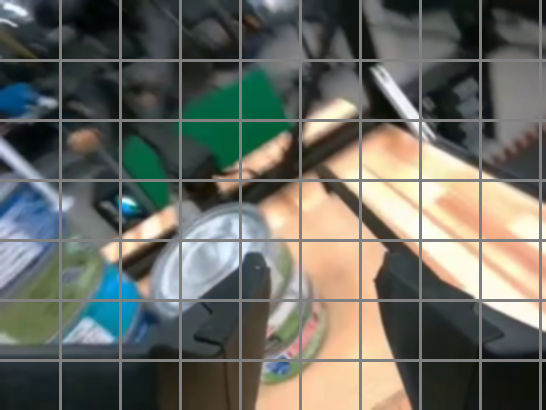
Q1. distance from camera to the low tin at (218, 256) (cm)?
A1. 23.1

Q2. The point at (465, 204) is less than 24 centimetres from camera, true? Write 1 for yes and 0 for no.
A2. 0

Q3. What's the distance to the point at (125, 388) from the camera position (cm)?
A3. 3.7

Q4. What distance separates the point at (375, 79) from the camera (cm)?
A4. 68.7

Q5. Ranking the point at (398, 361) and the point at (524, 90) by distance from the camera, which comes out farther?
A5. point at (524, 90)

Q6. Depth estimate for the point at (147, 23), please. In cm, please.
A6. 28.2

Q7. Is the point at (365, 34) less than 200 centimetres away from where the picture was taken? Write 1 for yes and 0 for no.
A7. 1

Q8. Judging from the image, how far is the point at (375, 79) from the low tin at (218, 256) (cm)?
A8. 57.7

